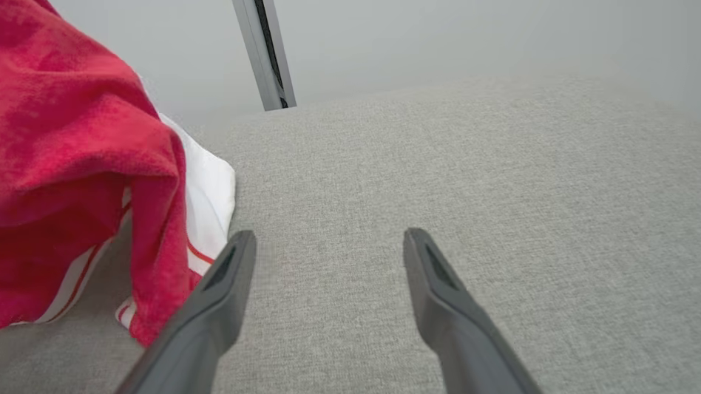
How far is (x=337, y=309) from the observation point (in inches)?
7.38

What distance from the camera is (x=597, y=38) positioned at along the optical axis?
2.146ft

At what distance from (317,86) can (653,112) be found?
1.657ft

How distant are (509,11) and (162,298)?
68.0cm

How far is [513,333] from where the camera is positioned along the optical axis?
0.565 ft

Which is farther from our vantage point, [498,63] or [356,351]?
[498,63]

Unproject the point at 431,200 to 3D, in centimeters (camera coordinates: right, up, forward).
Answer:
(5.2, -0.2, 24.5)

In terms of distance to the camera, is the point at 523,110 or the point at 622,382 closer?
the point at 622,382

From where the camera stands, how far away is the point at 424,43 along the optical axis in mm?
644

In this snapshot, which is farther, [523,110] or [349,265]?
[523,110]

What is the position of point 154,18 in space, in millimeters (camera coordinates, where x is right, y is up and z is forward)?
(-328, 298, 567)

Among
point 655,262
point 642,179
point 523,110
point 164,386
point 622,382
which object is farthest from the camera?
point 523,110

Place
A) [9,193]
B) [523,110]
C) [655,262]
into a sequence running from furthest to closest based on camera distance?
[523,110] → [655,262] → [9,193]

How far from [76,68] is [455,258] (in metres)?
0.199

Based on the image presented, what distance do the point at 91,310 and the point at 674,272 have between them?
0.309m

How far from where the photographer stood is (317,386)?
16.0 centimetres

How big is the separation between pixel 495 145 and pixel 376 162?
0.306 ft

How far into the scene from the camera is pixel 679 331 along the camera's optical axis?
0.544 ft

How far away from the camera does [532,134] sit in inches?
11.76

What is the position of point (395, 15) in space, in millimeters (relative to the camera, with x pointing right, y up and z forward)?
(76, 309, 611)

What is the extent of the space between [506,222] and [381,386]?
0.120 meters

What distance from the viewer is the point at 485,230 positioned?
0.725 ft

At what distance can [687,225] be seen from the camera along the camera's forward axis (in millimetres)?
211
